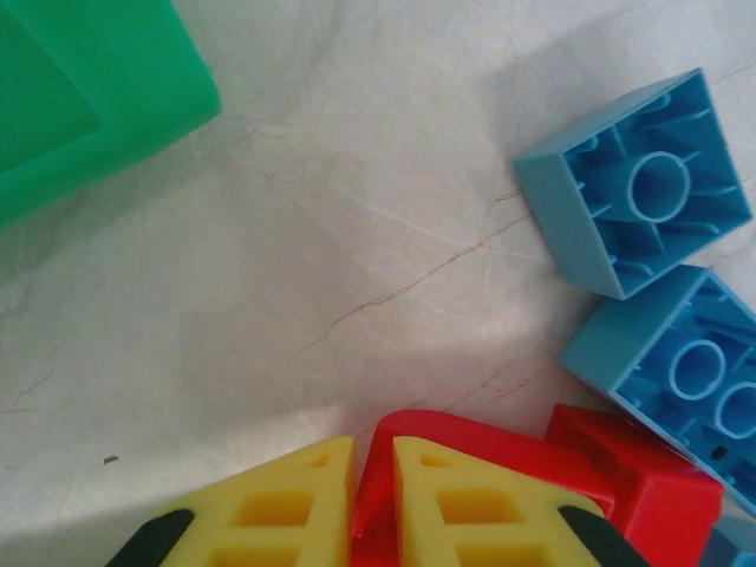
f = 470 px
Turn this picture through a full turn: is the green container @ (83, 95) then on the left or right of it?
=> Left.
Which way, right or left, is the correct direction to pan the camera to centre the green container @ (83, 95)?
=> Left.
